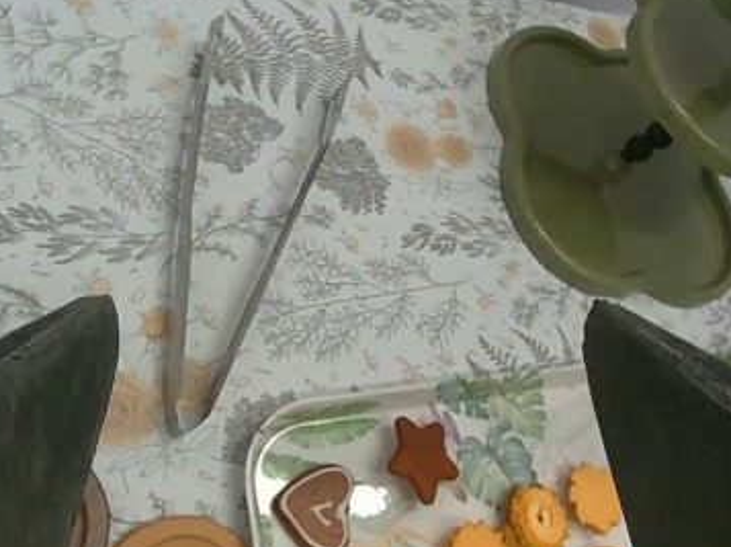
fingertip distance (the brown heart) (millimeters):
327
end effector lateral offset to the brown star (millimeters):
39 to the right
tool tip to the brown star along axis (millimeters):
113
